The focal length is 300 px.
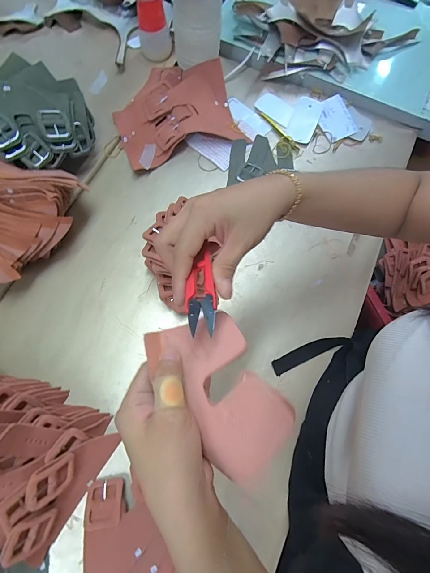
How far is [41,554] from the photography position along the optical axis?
0.360 m

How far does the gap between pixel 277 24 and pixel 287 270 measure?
48.7cm

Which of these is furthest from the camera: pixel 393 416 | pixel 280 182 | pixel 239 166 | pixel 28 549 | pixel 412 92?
pixel 412 92

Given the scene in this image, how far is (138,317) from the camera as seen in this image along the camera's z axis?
0.472 metres

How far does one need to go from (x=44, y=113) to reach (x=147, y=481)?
0.515m

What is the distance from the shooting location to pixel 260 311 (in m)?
0.480

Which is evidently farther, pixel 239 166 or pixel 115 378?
pixel 239 166

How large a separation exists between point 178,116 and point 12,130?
277 millimetres

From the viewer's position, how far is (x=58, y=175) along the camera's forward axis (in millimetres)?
445

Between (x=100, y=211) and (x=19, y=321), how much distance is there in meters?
0.224

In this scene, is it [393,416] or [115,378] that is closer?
[393,416]

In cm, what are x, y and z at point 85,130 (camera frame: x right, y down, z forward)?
(-21.7, -26.2, 50.1)

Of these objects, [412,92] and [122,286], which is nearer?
[122,286]

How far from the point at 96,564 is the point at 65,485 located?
9.5cm

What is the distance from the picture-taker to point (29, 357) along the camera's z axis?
44.5cm

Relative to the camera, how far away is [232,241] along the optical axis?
0.800 feet

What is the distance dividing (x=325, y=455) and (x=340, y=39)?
0.744 metres

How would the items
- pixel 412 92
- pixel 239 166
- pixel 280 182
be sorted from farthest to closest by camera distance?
1. pixel 412 92
2. pixel 239 166
3. pixel 280 182

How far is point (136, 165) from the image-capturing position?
0.548 m

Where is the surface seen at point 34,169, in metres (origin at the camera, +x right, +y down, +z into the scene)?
(-0.281, -0.182, 0.464)

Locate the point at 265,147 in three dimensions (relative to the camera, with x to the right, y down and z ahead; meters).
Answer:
(0.098, -0.268, 0.576)

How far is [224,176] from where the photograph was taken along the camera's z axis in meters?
0.560

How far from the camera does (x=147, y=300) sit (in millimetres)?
480
